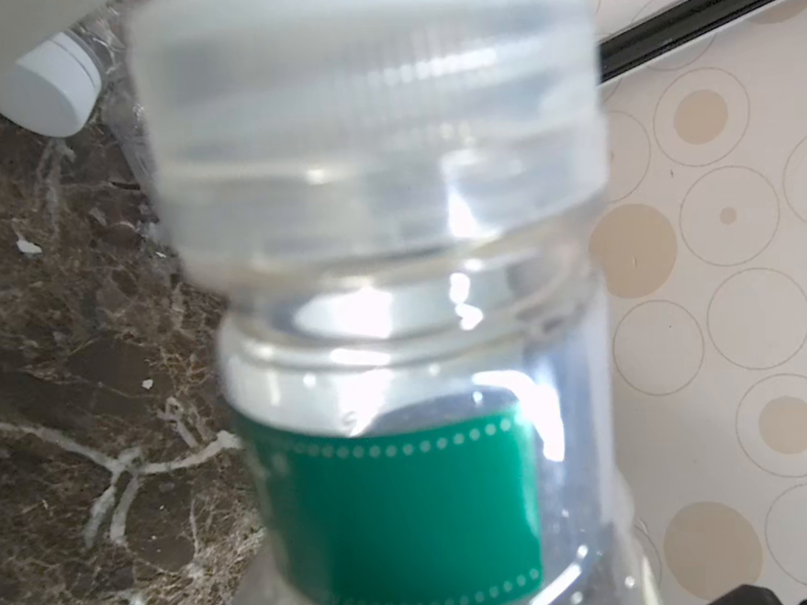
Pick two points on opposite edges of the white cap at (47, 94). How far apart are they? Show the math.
Actual size ~ 3.3 cm
Opposite edges: (10, 119), (96, 63)
Size in pixels = sqrt((96 - 10)**2 + (119 - 63)**2) = 103 px
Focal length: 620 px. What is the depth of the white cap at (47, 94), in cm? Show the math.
Depth = focal length * actual size / size in pixels = 620 * 3.3 / 103 = 19.9 cm
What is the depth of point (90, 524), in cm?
20.0
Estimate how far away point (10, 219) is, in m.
0.202
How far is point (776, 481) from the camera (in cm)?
66.7
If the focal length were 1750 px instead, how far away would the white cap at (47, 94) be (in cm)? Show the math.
Depth = focal length * actual size / size in pixels = 1750 * 3.3 / 103 = 56.1 cm
